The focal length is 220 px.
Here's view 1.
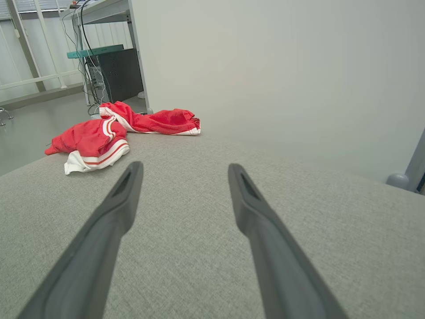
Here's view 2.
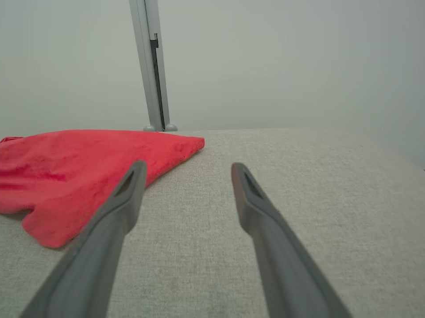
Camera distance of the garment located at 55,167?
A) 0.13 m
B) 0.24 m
B)
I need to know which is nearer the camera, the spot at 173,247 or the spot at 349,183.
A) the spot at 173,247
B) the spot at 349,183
A)
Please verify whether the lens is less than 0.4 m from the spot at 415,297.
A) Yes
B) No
A)
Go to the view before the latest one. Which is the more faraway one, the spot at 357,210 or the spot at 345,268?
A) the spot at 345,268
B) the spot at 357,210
B)
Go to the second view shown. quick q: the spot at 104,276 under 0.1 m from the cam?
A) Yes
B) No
A)
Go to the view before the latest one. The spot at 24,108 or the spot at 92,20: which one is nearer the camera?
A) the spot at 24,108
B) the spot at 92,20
B)
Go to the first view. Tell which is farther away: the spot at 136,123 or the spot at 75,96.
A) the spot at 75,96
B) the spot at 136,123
A)
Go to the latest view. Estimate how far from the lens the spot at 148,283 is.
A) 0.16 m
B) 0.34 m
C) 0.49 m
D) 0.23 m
A)
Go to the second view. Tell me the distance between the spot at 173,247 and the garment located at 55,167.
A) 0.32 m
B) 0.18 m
B)
